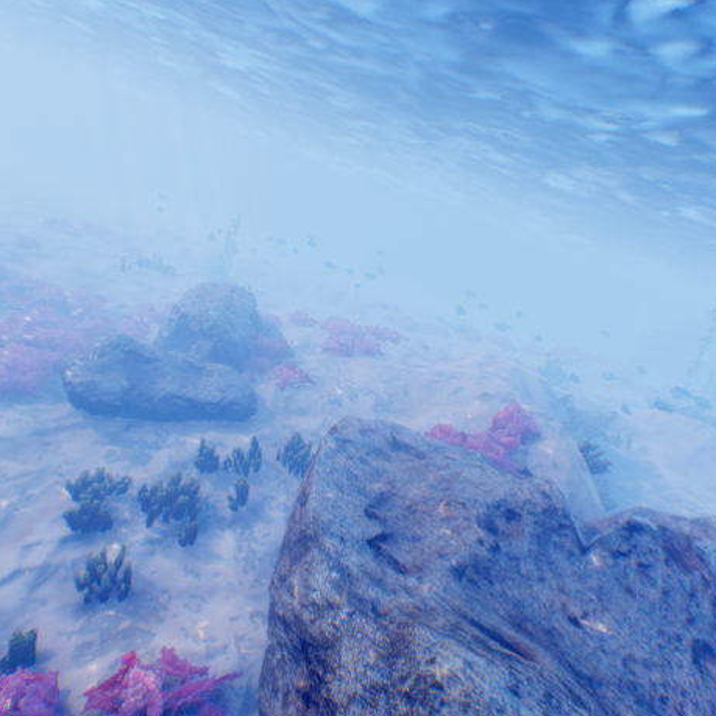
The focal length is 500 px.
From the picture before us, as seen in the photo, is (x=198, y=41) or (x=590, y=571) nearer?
(x=590, y=571)

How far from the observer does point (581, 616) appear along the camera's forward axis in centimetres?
618

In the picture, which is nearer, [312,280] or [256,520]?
[256,520]

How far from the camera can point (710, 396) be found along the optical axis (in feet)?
122

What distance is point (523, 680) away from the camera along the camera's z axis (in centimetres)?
454

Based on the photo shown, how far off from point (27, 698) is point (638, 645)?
7.11m

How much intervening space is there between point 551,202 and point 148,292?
29.3 m

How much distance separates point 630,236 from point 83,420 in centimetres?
4236

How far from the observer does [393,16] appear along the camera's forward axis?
14.3 metres

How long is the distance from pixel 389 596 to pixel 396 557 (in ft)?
2.60

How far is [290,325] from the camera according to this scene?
2616 cm

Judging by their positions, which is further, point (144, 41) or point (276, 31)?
point (144, 41)

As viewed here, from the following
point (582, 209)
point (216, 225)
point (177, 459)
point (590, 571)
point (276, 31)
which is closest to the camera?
point (590, 571)

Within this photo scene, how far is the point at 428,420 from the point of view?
51.1 feet

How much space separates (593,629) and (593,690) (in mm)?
790

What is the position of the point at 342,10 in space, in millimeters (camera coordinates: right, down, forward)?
(-504, -11062, 15108)

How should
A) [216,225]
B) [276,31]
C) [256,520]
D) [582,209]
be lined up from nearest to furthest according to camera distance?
[256,520]
[276,31]
[582,209]
[216,225]

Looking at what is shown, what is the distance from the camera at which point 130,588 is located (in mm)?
8374

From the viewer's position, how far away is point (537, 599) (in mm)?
6260

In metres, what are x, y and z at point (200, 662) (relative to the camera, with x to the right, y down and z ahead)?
(-2.10, 4.00, 6.86)

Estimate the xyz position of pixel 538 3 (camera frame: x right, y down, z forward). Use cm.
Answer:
(420, -826, 1117)

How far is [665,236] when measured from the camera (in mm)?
35587

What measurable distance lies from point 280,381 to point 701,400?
759 inches
